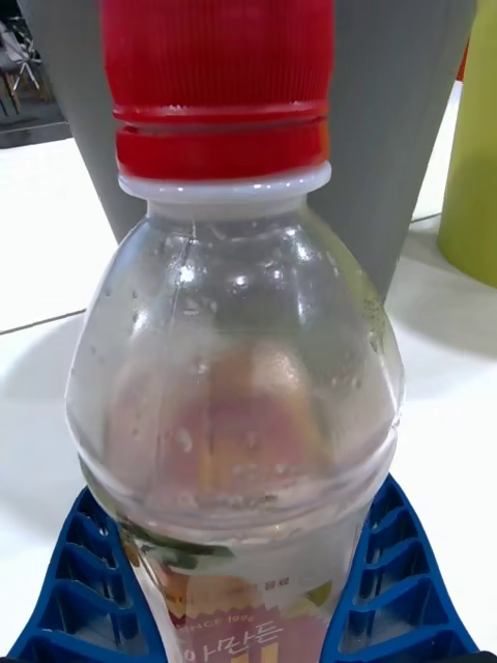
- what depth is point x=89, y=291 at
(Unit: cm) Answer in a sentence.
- It's 38.0 cm away.
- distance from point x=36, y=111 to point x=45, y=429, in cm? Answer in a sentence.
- I'd say 375.6 cm.
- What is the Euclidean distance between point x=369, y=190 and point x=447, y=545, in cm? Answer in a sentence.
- It comes to 17.3 cm.
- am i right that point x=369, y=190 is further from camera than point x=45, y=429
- Nope
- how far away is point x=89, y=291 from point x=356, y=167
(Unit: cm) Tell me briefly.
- Best guess: 29.2 cm.
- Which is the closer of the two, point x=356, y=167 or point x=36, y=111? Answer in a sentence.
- Point x=356, y=167 is nearer the lens.
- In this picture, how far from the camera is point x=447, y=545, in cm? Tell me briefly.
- 19.7 cm or so.
